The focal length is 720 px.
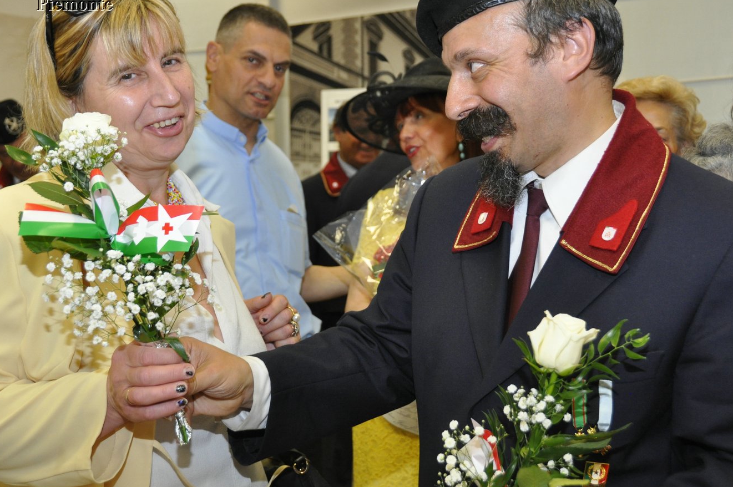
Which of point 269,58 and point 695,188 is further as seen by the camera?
point 269,58

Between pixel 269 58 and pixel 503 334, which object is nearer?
pixel 503 334

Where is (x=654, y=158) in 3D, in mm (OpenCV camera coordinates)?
(651, -192, 1637)

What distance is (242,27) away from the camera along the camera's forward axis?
166 inches

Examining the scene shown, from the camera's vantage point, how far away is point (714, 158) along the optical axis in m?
2.42

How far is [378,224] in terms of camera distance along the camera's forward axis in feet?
10.0

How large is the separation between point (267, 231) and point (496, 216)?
91.9 inches

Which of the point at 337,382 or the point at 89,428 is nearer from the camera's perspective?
the point at 89,428

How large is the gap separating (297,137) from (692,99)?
3673mm

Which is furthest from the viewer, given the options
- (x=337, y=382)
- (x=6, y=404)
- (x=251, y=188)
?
(x=251, y=188)

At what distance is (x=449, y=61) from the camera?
6.03 feet

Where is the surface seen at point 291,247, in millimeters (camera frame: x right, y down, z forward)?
(-419, 23, 4016)

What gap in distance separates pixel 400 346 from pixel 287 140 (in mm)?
4451

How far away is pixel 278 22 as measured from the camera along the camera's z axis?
4271 millimetres

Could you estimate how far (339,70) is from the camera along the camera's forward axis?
6301 mm

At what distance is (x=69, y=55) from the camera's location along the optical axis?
1823 millimetres

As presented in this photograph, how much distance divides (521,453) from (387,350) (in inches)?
33.9

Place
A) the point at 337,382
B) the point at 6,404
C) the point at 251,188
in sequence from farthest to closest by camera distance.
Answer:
the point at 251,188 → the point at 337,382 → the point at 6,404

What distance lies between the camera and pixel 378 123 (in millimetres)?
3905

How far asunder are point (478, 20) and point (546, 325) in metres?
0.93

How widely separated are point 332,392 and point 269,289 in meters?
2.00

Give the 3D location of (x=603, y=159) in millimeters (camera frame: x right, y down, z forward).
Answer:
(544, -193, 1663)

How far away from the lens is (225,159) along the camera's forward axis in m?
3.95
